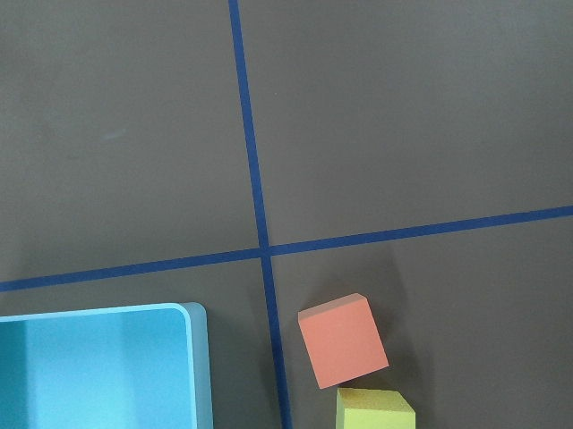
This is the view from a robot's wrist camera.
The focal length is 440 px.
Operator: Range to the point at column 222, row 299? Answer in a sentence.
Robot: The camera is separated from the point at column 222, row 299 by 431 mm.
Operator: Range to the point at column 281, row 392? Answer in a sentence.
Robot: The camera is separated from the point at column 281, row 392 by 421 mm.
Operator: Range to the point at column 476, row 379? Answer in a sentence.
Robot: The camera is separated from the point at column 476, row 379 by 422 mm.
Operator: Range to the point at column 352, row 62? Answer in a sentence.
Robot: The camera is separated from the point at column 352, row 62 by 460 mm.
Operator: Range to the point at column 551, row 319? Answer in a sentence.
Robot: The camera is separated from the point at column 551, row 319 by 428 mm.
